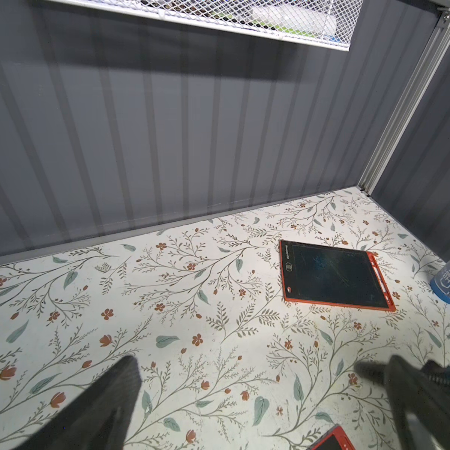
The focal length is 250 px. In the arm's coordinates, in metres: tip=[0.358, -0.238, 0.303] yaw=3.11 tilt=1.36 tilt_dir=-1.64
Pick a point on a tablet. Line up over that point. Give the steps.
Tablet: pixel (329, 275)
Going straight down, the gripper lands: below the image
Offset right in the image: about 0.189 m
Offset up in the image: about 0.294 m
Image right, in the arm's axes = (cos(yaw), sin(yaw)) = (cos(3.11), sin(3.11)) = (-1.000, 0.032)
Image up, in the arm's axes = (-sin(yaw), cos(yaw)) = (-0.032, -1.000)
Move = offset right * image right + offset up * image up = 0.189 * (-1.000, 0.032) + 0.294 * (-0.032, -1.000) = (-0.198, -0.288) m
Goal = tip + move = (0.358, -0.238) + (-0.198, -0.288) = (0.160, -0.526) m
Distance to move = sqrt((-0.198)^2 + (-0.288)^2) = 0.349 m
Lined up to begin with (within 0.02 m)? 0.349 >= 0.02, so no
